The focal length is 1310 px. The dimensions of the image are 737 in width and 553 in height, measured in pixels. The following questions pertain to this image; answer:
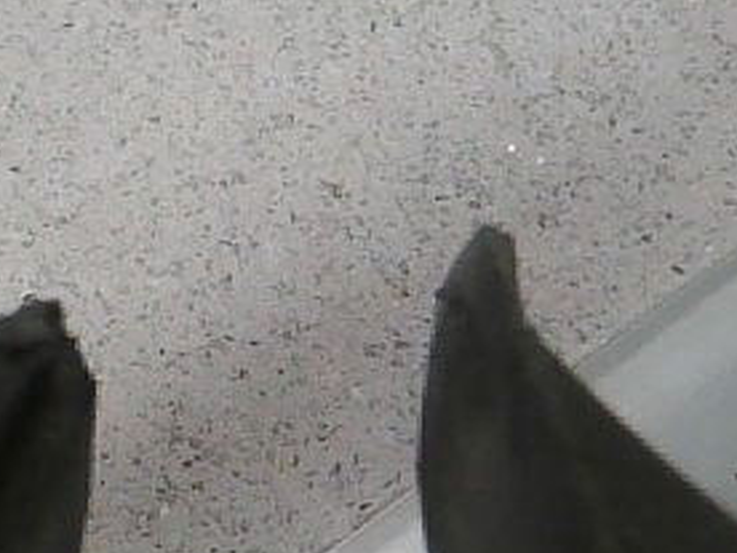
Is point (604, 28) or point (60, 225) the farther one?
point (604, 28)

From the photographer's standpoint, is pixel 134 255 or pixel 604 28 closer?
pixel 134 255

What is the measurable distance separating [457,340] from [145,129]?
26.1 centimetres

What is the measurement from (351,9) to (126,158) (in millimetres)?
81

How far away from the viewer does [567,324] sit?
0.364 metres

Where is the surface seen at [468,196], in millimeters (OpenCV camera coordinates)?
(28, -23, 371)

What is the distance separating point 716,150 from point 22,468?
12.32 inches

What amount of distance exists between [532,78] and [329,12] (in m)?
0.063

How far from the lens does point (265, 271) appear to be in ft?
1.185

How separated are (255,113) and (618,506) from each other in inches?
11.60

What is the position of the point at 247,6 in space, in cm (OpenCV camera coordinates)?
(-3.6, -8.0, 38.3)

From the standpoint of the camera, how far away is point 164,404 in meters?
0.350

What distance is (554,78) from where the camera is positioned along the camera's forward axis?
1.256 feet

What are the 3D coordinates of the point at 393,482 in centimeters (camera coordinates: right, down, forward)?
(0.6, 5.2, 34.9)

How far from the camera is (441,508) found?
123 mm

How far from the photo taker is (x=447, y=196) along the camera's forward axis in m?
0.371

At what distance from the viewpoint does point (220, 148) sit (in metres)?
0.370

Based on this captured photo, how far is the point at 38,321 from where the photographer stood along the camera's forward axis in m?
0.111

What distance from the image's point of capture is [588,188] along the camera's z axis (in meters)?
0.375

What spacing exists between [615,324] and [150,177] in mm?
134
